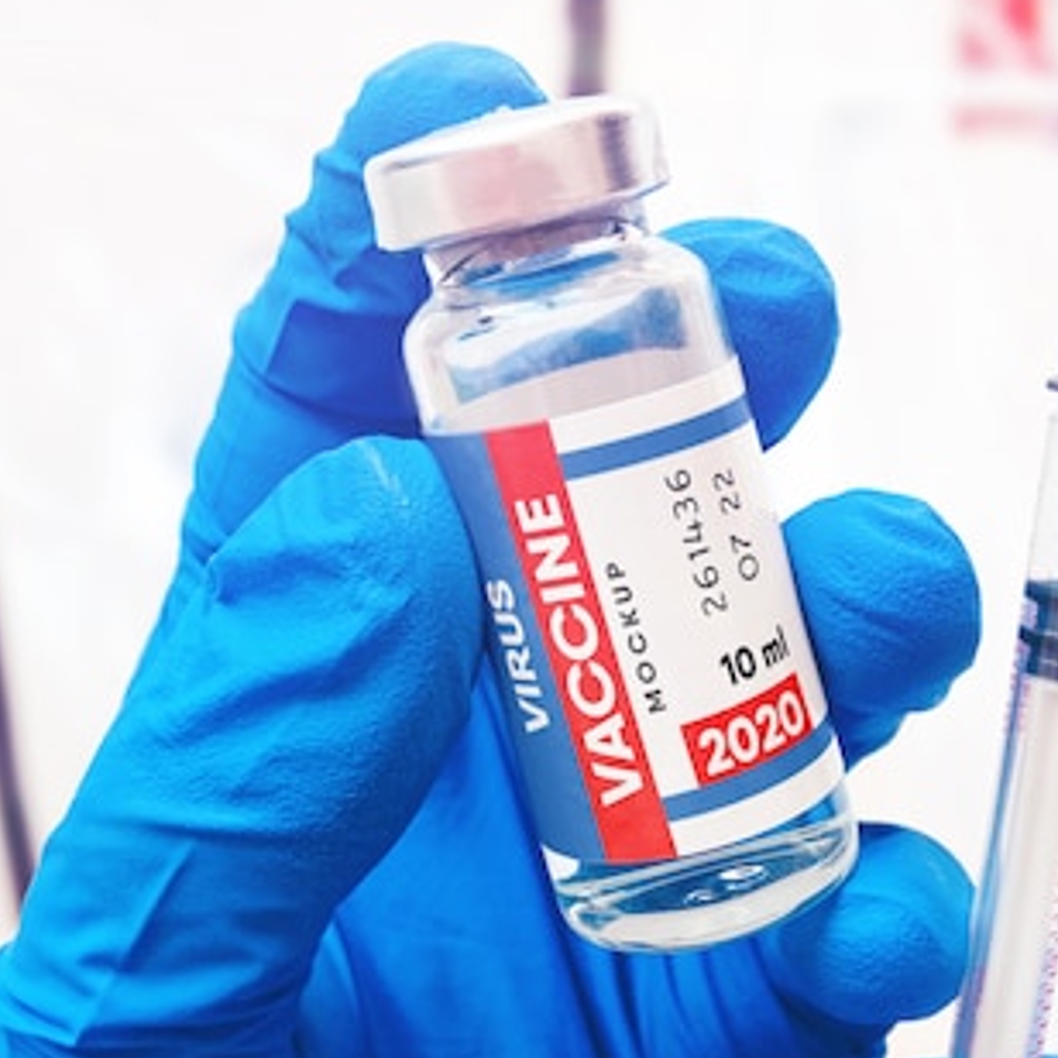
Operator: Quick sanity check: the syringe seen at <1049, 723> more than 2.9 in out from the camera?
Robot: Yes
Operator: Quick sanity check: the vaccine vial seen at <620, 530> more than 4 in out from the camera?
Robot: Yes
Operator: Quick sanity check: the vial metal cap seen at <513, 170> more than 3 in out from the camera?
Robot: Yes
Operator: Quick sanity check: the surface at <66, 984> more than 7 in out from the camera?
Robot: No
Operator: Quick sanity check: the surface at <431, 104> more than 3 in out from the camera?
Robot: Yes
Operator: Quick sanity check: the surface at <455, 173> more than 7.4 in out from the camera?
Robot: No
